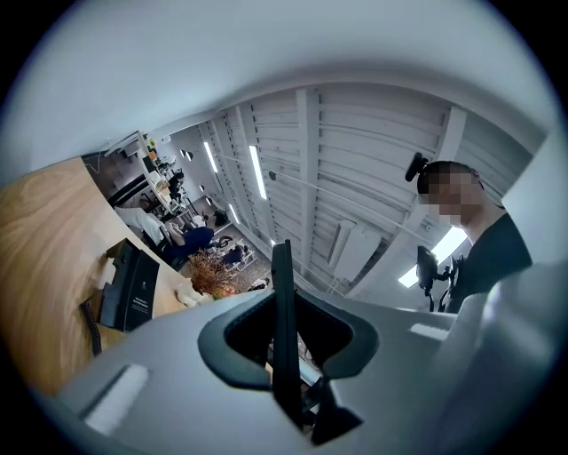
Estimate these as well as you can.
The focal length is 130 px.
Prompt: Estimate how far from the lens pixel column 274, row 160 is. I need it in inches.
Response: 113.9 in

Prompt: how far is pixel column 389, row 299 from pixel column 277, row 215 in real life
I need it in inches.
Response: 155.3 in

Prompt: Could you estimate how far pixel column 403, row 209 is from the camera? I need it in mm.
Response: 1481 mm

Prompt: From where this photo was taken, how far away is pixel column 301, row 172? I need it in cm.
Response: 215.0 cm

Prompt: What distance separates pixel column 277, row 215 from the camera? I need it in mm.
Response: 4378 mm

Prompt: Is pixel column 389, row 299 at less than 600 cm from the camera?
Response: yes

